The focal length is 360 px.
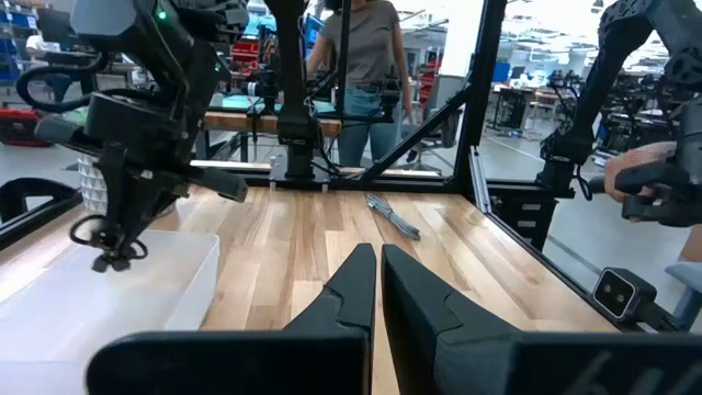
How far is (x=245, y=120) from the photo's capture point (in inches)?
71.76

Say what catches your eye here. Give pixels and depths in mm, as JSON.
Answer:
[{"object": "person", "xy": [368, 55], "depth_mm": 1917}]

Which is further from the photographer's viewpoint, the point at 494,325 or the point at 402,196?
the point at 402,196

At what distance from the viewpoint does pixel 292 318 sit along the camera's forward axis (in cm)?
36.9

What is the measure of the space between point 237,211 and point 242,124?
4.354ft

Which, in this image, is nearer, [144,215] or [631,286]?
[144,215]

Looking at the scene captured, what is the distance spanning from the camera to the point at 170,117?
287 millimetres

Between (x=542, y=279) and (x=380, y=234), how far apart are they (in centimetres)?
24.1

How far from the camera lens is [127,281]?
397mm

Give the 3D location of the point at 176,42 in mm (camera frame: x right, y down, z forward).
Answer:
(-143, -126, 283)

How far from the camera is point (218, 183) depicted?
345mm

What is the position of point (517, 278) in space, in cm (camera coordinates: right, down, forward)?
(22.1, 10.6, 47.7)

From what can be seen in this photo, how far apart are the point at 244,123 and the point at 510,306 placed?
1.68m

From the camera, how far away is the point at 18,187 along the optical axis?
54.2cm

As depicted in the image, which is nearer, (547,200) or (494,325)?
(494,325)

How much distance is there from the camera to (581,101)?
0.74 metres

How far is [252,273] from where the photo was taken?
441 millimetres

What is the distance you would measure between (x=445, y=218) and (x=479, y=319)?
617 millimetres
